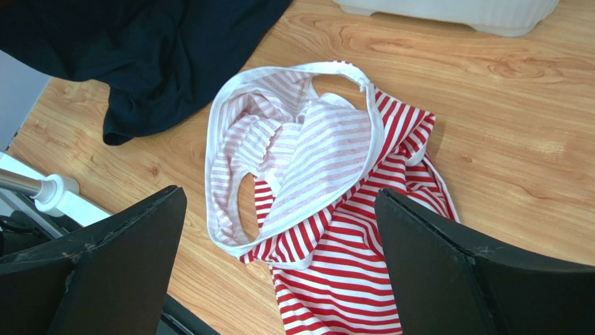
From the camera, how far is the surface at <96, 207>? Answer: Approximately 453 mm.
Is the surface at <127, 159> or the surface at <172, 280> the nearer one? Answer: The surface at <172, 280>, I think.
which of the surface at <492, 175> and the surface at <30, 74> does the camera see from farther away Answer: The surface at <30, 74>, I'd say.
